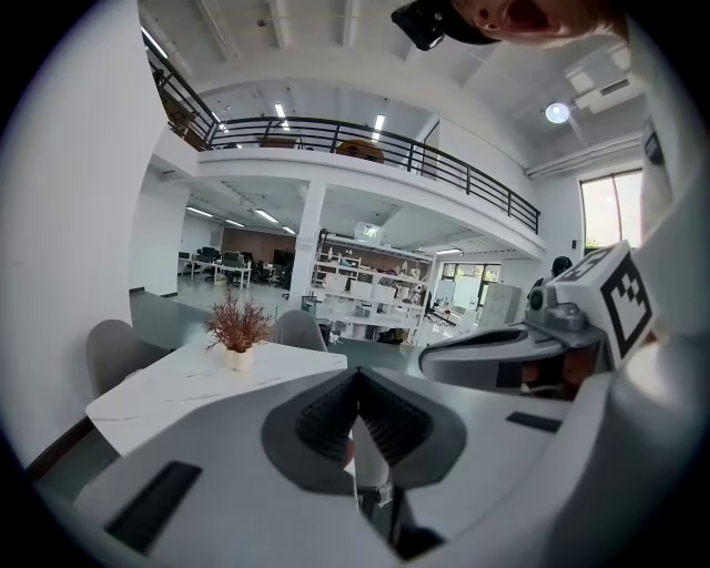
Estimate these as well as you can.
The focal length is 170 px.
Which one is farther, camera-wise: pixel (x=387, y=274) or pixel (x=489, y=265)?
pixel (x=489, y=265)

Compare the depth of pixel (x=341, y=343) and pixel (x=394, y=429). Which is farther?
pixel (x=341, y=343)

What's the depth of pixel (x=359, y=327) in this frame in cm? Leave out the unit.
295

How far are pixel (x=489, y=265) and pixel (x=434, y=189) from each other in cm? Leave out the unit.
357

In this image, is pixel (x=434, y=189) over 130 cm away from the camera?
yes

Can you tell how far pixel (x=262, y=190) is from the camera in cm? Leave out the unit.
317

